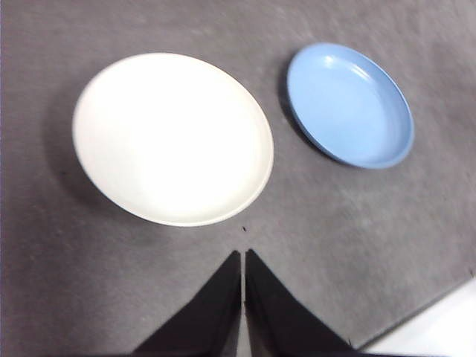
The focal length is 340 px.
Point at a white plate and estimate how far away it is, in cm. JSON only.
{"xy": [172, 138], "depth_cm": 36.7}
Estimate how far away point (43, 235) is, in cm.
28.9
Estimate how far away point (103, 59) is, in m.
0.381
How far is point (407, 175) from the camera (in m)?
0.482
